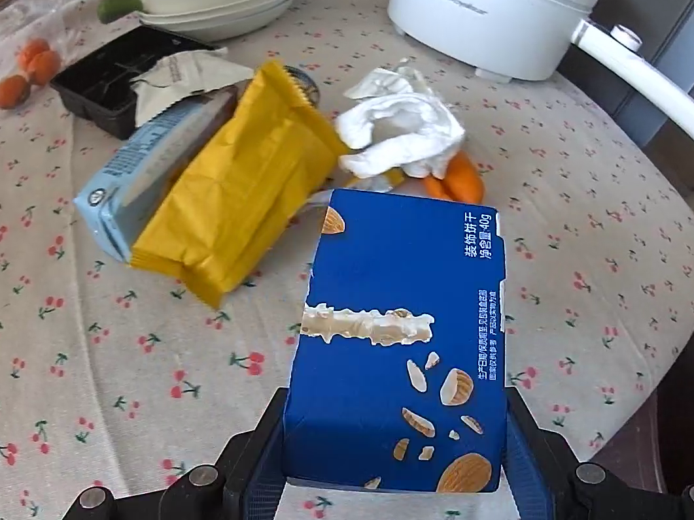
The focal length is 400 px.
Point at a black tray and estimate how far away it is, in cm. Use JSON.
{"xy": [111, 82], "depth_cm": 22.0}
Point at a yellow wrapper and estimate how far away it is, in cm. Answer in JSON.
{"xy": [242, 187], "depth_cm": 17.7}
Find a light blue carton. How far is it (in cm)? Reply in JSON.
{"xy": [137, 180], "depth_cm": 16.4}
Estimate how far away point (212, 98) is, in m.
0.201
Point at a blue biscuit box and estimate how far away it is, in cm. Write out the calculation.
Pixel: (399, 337)
Edges: (300, 335), (504, 352)
Apparent span = √((504 - 300)² + (352 - 335)²) = 205 px
Real span ≈ 5.6 cm
Distance = focal length · real span / apparent span = 400 · 5.6 / 205 = 10.9 cm
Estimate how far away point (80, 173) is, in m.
0.205
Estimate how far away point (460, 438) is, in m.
0.099
